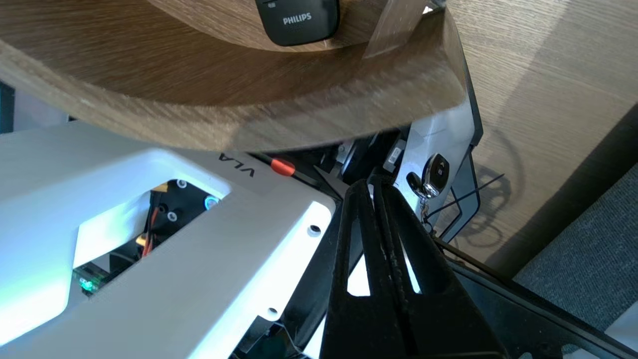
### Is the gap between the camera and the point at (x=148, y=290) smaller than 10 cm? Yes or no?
No.

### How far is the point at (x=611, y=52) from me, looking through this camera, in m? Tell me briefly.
From the lens, the point at (x=611, y=52) is about 0.559 m away.

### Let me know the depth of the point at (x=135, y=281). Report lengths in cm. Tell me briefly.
Along the camera's viewing axis, the point at (x=135, y=281) is 15.3 cm out.

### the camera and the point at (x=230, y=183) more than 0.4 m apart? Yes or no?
No.

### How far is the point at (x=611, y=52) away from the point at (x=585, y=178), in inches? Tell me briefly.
The point at (x=611, y=52) and the point at (x=585, y=178) are 10.0 in apart.

